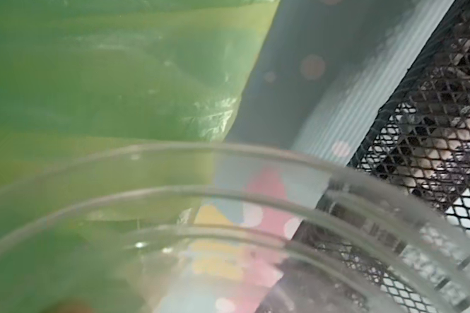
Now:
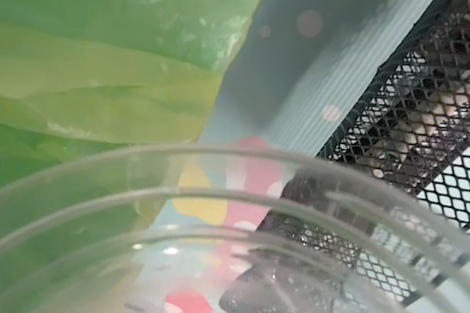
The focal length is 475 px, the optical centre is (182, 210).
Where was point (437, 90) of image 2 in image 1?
[430, 136]
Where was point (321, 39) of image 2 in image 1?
[325, 80]
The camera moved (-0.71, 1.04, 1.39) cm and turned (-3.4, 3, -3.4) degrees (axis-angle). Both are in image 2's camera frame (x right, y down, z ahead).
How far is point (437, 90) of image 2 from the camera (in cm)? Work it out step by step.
Match in image 1: (430, 136)
Lens distortion: small, but non-square pixels can throw off triangulation
Estimated depth ≈ 20.9 cm
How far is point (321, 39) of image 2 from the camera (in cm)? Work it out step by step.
Match in image 1: (325, 80)
Lens distortion: small, but non-square pixels can throw off triangulation
Estimated depth ≈ 39.0 cm
